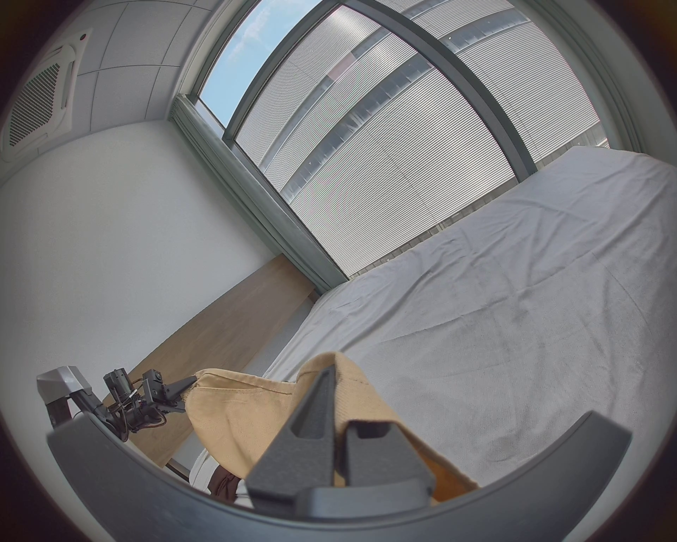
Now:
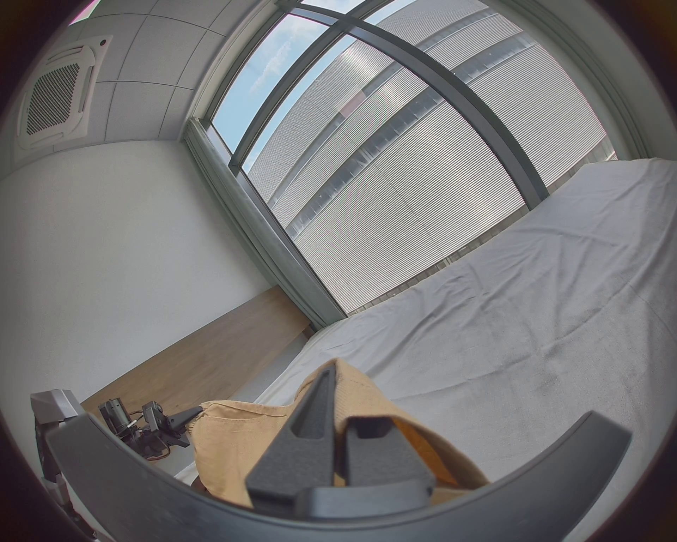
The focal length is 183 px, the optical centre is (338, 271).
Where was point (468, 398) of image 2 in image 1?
[462, 328]
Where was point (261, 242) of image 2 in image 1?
[264, 213]
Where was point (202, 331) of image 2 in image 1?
[217, 303]
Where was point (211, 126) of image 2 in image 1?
[198, 101]
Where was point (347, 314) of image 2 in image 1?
[349, 277]
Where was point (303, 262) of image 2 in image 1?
[305, 230]
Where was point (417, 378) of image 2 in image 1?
[421, 318]
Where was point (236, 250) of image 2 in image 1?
[238, 223]
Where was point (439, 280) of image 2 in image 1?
[434, 242]
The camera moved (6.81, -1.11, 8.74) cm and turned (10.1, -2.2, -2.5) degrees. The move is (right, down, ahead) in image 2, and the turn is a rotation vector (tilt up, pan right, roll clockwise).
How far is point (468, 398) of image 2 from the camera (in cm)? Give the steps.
Match in image 1: (462, 328)
Lens distortion: too large to triangulate
Estimated depth: about 21.8 cm
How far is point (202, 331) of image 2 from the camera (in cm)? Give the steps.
Match in image 1: (217, 303)
Lens distortion: too large to triangulate
Estimated depth: about 82.3 cm
